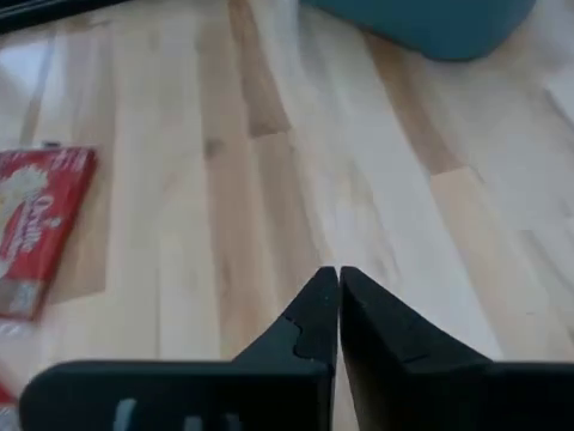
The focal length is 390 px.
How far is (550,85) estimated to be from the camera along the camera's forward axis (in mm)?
332

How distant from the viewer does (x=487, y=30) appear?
33.7cm

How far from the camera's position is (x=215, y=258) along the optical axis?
0.302 metres

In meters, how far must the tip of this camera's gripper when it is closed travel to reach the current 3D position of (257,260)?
0.191

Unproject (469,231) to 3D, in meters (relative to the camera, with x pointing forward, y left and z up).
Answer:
(0.276, -0.133, -0.012)

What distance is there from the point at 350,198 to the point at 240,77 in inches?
7.48

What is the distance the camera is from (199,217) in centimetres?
32.5

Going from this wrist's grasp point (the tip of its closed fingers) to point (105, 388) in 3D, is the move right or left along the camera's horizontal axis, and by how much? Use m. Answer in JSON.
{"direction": "left", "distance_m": 0.031}

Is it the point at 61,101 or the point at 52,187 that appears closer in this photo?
the point at 52,187

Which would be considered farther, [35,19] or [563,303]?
[35,19]

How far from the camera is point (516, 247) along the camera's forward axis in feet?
0.868

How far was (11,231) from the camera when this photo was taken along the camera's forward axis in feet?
1.075

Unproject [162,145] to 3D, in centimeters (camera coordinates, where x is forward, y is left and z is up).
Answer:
(37.5, 11.9, 6.7)

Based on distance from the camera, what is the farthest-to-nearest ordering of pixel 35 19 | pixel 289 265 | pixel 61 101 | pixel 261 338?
pixel 35 19
pixel 61 101
pixel 289 265
pixel 261 338

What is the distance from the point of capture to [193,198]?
0.336 meters

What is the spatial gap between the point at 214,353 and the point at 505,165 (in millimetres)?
262

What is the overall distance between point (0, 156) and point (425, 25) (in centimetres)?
42.1

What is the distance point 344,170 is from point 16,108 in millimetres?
382

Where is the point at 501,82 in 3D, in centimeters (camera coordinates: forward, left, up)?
(34.3, -19.6, 12.1)

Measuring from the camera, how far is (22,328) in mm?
300

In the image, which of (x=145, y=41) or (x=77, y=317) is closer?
(x=77, y=317)

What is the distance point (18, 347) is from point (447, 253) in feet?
1.062

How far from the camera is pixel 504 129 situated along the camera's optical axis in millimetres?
317

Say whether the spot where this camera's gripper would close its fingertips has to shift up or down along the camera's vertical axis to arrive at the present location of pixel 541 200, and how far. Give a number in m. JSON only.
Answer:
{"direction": "up", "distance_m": 0.031}

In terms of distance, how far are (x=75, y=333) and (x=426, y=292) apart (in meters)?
0.256

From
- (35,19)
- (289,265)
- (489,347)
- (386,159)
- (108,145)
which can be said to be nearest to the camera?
(489,347)

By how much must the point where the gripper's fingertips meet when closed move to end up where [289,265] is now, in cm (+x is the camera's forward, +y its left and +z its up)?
(18.0, 1.2, -1.7)
